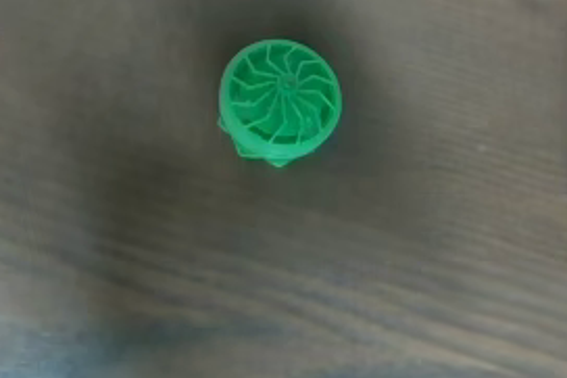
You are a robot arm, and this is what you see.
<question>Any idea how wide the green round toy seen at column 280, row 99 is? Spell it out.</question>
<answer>Two inches</answer>
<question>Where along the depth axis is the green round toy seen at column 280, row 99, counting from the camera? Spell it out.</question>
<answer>Eleven inches</answer>
